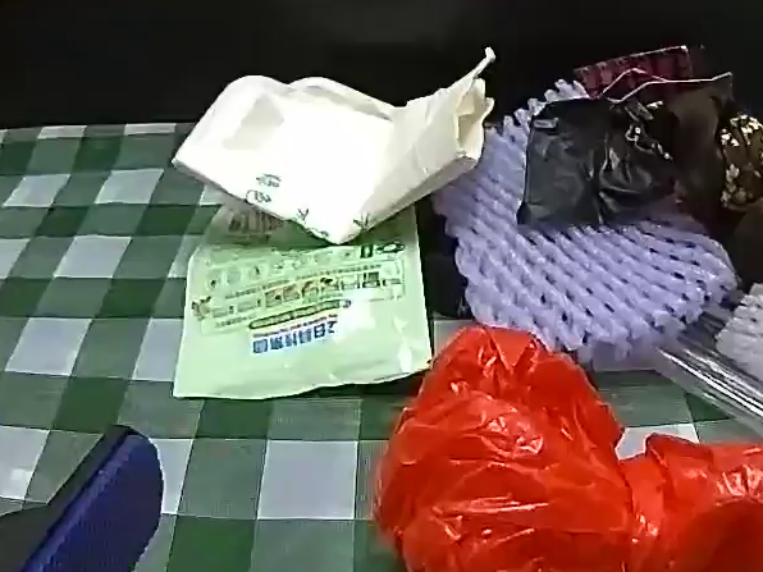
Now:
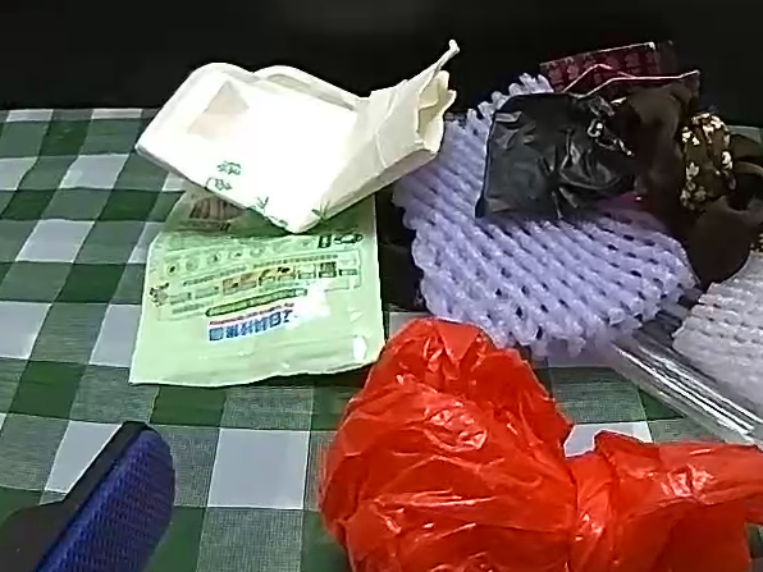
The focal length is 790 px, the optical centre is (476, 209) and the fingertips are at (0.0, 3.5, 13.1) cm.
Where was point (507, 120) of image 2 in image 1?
[545, 127]
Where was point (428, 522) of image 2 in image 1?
[486, 528]
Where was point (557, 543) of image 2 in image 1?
[613, 545]
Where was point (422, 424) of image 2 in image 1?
[479, 431]
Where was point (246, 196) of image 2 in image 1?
[286, 208]
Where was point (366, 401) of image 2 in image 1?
[421, 409]
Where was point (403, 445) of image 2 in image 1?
[460, 453]
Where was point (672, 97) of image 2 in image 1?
[710, 100]
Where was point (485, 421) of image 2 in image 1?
[541, 426]
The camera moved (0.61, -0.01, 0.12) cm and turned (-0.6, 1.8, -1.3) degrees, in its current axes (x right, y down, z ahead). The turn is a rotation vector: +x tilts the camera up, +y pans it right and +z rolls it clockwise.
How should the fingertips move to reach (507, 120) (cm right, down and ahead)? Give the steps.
Match in image 1: (545, 127)
Lens distortion: small
With the camera's turn undone = (545, 127) rotated by (0.6, -1.8, 1.3) degrees = (522, 120)
Disparity in x = 522 - 507 = 15 px
Pixels from centre = 522 - 476 = 46 px
Depth = (focal length · move right - pixels from centre · move ahead) / disparity = (790 · 0.61 - 46 · 0.12) / 15 = (481.9 - 5.52) / 15 = 476.38 / 15 = 31.8 cm
Right of the camera = (x - centre x) · depth / focal length = (507 - 476) · 31.8 / 790 = 1.2 cm
Down from the camera = (y - centre y) · depth / focal length = (120 - 209) · 31.8 / 790 = -3.6 cm
Offset = (right, down, depth) - fingertips = (1.2, -3.6, 31.8) - (0.0, 3.5, 13.1) = (1.2, -7.1, 18.7) cm
Would the fingertips close on that exact spot? no
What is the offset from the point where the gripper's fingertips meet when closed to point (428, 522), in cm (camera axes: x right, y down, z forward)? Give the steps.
Match in image 1: (486, 528)
Lens distortion: too large to triangulate
Estimated depth ≈ 17.0 cm
Right of the camera ≈ -1.1 cm
Down from the camera ≈ 7.2 cm
Offset = (right, down, depth) - fingertips = (-1.1, 7.2, 17.0) - (0.0, 3.5, 13.1) = (-1.1, 3.7, 3.9) cm
Would the fingertips close on that exact spot? no
